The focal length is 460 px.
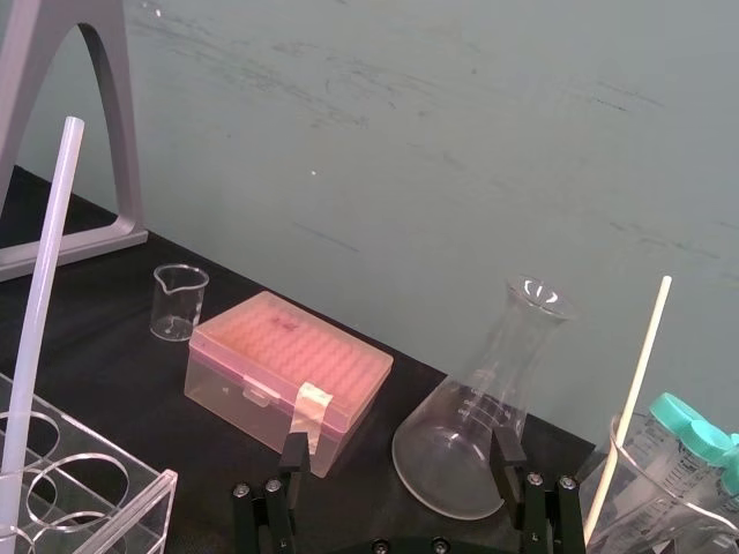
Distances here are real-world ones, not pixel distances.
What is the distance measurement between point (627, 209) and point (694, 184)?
0.075 metres

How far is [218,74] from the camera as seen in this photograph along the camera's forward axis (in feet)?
2.273

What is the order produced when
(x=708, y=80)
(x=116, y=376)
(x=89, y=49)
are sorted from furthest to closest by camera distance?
(x=708, y=80), (x=89, y=49), (x=116, y=376)

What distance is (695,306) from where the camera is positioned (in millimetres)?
579

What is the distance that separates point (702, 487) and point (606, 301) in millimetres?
441

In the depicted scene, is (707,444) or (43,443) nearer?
(707,444)

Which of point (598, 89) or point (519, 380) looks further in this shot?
point (598, 89)

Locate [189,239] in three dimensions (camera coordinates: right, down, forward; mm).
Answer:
(-330, -81, 813)

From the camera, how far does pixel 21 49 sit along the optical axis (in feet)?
0.963

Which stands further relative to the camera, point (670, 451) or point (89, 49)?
point (89, 49)

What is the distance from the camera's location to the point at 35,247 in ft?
1.211

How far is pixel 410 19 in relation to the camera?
58.2 cm

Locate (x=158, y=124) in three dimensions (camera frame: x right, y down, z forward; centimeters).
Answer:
(-36.0, -26.9, 75.6)

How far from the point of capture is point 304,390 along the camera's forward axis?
268 mm

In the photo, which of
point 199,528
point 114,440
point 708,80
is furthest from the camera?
point 708,80

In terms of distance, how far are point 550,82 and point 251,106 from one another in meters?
0.428

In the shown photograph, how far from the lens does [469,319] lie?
688mm

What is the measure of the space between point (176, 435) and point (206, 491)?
0.143 feet

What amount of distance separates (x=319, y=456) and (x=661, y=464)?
184 mm

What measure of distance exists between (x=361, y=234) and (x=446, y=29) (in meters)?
0.300

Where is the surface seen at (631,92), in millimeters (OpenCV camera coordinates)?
(303, -226, 530)

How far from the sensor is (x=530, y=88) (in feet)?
1.849

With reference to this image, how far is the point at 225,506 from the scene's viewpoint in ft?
0.824
